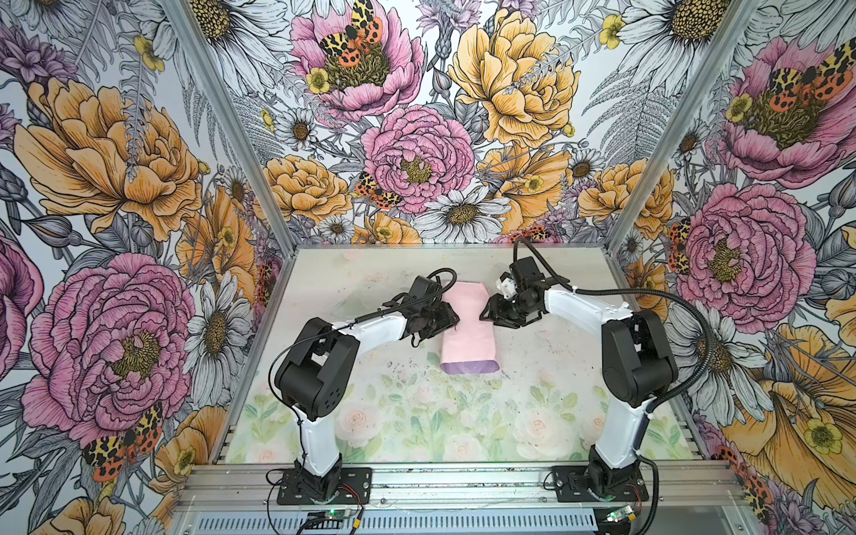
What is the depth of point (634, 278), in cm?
116.3
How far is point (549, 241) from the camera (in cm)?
129.3
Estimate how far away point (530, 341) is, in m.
0.996
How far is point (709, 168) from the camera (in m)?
0.850
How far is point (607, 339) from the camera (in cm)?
53.3
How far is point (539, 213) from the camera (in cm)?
119.1
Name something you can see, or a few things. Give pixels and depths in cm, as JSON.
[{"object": "aluminium front rail", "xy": [700, 505], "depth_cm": 76.7}]
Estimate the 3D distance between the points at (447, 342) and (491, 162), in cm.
55.8
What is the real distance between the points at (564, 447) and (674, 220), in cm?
70.3
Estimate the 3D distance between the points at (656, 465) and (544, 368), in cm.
32.5
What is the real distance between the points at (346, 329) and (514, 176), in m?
0.769
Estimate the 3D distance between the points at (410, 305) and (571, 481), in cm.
52.9
